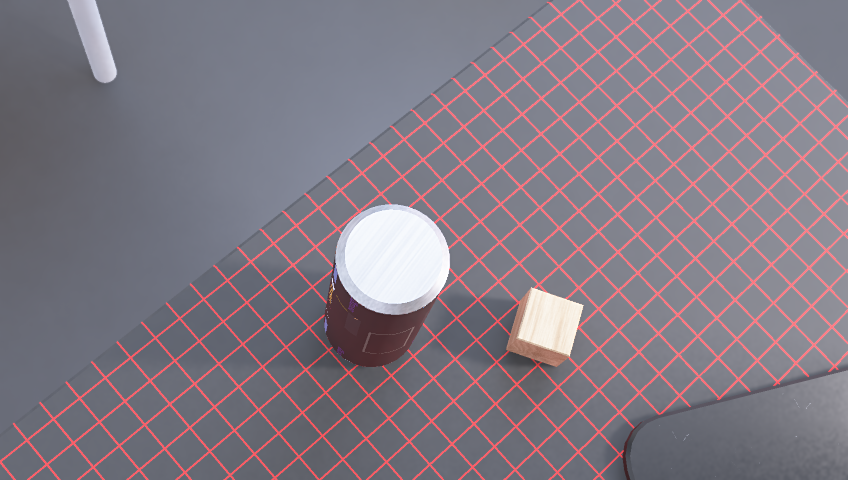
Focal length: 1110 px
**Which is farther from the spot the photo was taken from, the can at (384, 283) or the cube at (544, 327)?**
cube

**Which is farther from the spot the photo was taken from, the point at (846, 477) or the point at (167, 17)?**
point at (167, 17)

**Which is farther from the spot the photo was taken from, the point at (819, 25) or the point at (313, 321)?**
point at (819, 25)

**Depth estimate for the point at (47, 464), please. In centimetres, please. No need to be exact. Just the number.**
59

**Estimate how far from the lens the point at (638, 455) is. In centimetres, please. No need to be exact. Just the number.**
62

